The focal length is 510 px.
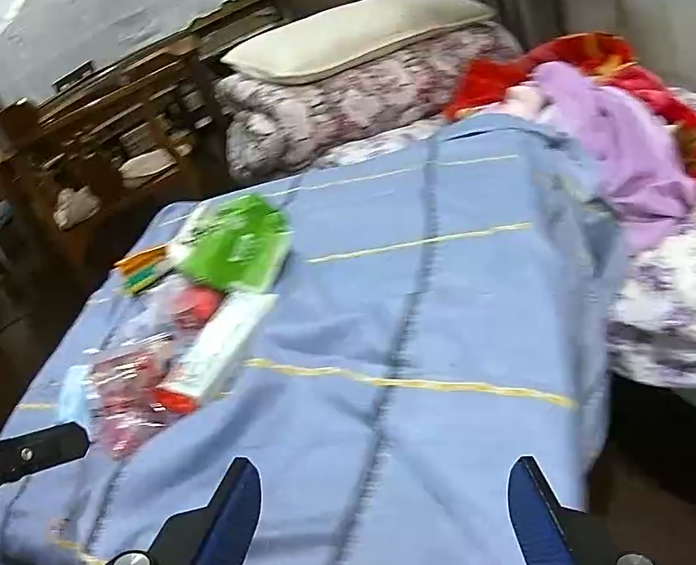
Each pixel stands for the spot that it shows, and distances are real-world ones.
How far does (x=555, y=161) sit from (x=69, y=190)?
1.365 meters

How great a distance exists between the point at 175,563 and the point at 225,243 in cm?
34.4

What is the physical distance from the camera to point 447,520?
0.691ft

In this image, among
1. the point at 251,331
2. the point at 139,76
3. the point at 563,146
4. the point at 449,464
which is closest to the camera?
the point at 449,464

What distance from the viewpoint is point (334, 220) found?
48.0cm

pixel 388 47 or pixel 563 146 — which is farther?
pixel 388 47

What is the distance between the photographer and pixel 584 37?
91.3cm

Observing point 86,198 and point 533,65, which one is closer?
point 533,65

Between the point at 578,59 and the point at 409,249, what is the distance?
841 mm

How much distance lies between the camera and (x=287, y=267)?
42.1 cm

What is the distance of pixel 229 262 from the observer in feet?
1.328

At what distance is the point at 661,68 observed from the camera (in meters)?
1.176

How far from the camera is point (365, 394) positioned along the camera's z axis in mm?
286

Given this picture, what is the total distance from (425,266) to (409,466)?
0.167 meters

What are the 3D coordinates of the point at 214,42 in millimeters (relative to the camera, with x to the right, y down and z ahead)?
(-903, -1610, 3014)

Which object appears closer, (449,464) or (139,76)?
(449,464)

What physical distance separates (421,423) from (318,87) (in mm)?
1052

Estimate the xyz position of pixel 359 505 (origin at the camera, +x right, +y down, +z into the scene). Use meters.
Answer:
(0.004, 0.110, 0.232)

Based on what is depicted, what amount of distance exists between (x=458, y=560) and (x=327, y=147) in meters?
1.059

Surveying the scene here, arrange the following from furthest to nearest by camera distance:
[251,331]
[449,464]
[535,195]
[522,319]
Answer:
[535,195] → [251,331] → [522,319] → [449,464]

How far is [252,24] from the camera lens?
3059mm

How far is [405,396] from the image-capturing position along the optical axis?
0.276 m

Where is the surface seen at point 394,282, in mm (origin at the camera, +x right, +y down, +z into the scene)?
(34, 0, 367)
